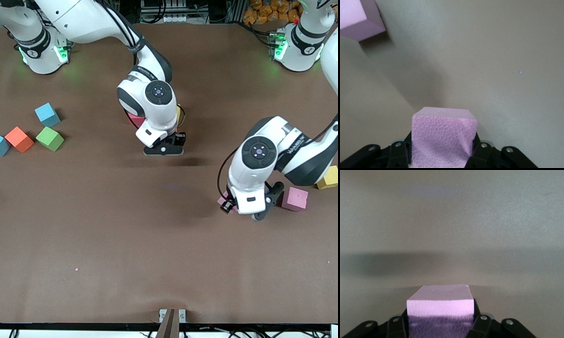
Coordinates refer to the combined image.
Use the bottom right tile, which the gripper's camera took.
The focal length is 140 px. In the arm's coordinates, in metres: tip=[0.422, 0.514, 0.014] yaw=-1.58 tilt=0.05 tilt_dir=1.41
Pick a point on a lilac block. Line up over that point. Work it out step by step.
Lilac block: pixel (440, 300)
Going straight down, the gripper lands at: (443, 303)
Error right in the picture ≈ 0.003 m
Error up in the picture ≈ 0.027 m
Picture right, in the arm's axes = (cos(yaw), sin(yaw)) = (cos(-1.58), sin(-1.58)) = (-0.009, -1.000)
Picture up, in the arm's axes = (-sin(yaw), cos(yaw)) = (1.000, -0.009)
Move = error right * picture right + error up * picture up = 0.003 * (-0.009, -1.000) + 0.027 * (1.000, -0.009) = (0.027, -0.003) m
Goal = tip + move = (0.422, 0.514) + (0.027, -0.003) = (0.449, 0.511) m
Length of the move = sqrt(0.027^2 + (-0.003)^2) = 0.027 m
Lined up before moving (within 0.02 m)? 0.027 >= 0.02, so no
